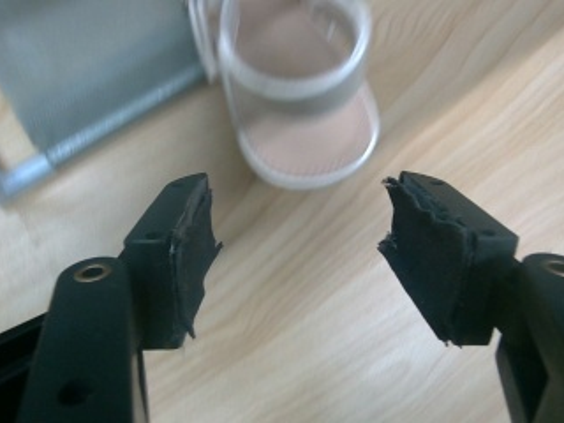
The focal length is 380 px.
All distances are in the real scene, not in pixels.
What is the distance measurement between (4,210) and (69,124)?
0.054 meters

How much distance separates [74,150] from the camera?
19.5cm

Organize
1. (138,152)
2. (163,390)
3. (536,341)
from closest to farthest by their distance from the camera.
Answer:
1. (536,341)
2. (163,390)
3. (138,152)

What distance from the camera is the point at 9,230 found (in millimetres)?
190

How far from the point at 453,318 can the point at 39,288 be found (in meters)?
0.186

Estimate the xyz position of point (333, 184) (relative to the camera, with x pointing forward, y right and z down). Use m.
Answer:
(0.203, 0.027, -0.014)

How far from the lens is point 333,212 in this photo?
200mm

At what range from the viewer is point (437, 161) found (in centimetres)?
20.9

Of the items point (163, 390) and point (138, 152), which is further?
point (138, 152)

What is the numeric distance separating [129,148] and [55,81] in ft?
0.181

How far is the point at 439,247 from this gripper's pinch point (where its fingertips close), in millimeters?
40

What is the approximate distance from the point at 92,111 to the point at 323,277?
0.148 meters

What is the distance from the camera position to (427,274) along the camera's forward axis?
0.095 meters

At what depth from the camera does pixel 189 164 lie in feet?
0.660

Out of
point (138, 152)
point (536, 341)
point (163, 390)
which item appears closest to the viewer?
point (536, 341)

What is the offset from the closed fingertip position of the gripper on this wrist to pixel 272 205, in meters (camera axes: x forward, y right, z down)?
(0.091, -0.009, 0.001)

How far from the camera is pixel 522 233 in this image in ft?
0.666

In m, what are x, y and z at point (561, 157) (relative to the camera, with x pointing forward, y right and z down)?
(0.213, 0.156, -0.030)

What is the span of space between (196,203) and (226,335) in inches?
4.26

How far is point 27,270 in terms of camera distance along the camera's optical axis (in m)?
0.186

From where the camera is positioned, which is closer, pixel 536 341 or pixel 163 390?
pixel 536 341

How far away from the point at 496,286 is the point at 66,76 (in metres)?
0.222

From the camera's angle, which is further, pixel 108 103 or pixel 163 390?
pixel 108 103

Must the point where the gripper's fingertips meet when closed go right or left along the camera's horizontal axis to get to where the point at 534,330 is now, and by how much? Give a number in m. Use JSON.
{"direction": "right", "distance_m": 0.040}

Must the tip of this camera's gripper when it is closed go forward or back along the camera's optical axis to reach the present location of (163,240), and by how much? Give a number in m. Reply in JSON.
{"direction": "back", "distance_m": 0.029}

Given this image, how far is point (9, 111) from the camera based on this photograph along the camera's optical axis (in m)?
0.199

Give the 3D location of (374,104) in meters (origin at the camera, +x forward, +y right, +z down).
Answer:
(0.213, 0.051, -0.059)
